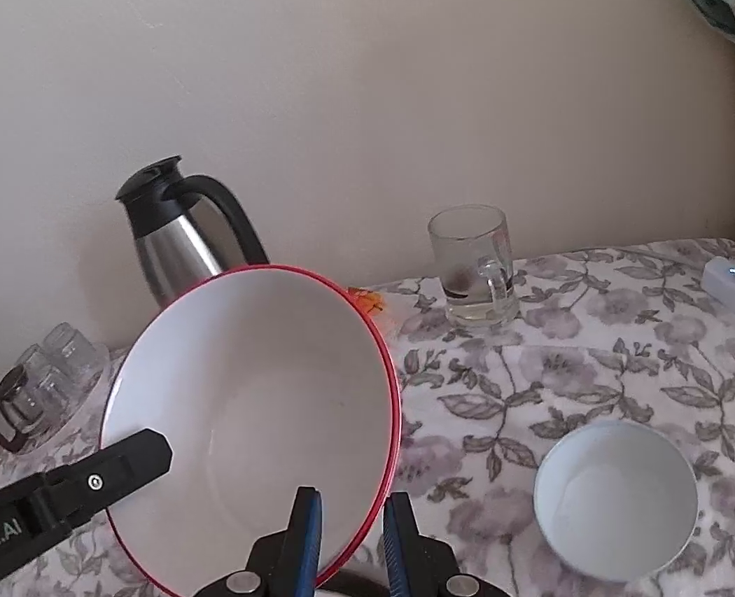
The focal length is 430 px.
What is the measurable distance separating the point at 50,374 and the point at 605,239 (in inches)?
33.94

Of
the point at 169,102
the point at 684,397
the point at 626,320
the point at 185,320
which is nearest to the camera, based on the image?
the point at 185,320

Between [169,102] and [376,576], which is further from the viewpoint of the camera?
[169,102]

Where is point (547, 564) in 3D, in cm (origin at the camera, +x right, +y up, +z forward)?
(12.9, -17.5, 23.5)

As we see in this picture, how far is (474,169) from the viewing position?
52.0 centimetres

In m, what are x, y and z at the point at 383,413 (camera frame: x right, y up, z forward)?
(0.005, -0.034, 0.124)

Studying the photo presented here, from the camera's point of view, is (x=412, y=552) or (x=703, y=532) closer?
(x=412, y=552)

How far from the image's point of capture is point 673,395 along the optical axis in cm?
30.9

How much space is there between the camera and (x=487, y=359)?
412 millimetres

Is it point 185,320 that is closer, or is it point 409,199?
point 185,320

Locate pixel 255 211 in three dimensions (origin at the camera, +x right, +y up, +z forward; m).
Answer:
(-0.152, 0.124, 0.575)

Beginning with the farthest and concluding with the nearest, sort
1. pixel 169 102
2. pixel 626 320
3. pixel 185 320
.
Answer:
pixel 169 102
pixel 626 320
pixel 185 320

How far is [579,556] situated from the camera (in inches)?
8.65

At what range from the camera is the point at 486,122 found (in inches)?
19.17

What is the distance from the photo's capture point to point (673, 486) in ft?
0.70

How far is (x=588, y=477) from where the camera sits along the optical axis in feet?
0.84

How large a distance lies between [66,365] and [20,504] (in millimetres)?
668

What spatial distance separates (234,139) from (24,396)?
0.55 meters

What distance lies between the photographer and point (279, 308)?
15.8cm

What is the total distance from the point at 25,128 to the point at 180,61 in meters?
0.31

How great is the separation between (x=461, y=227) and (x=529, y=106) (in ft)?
0.64

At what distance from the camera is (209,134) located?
1.698 feet

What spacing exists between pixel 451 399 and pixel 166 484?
28.3 centimetres
